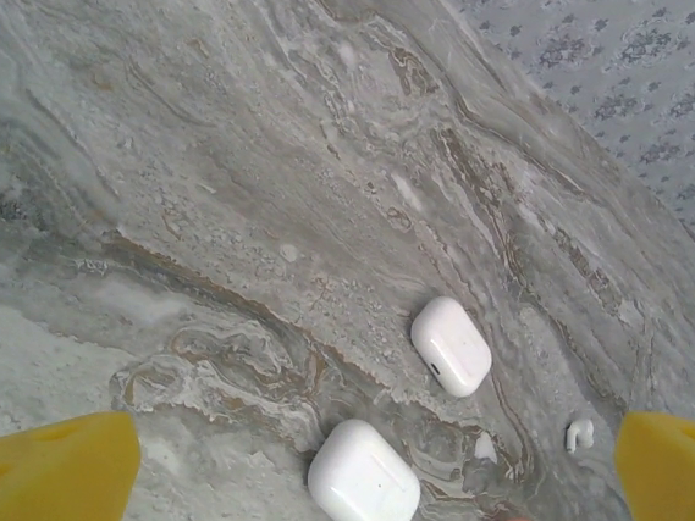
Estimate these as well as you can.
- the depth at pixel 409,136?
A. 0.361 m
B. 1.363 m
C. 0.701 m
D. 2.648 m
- A
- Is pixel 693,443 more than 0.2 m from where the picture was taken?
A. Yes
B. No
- B
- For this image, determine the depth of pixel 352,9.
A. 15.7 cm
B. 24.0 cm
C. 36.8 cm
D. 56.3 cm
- C
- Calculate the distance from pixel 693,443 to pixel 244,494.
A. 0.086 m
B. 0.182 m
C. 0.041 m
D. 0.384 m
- B
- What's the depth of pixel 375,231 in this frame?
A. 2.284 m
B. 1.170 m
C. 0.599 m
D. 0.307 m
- D
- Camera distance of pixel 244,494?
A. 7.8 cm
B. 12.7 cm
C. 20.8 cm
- C
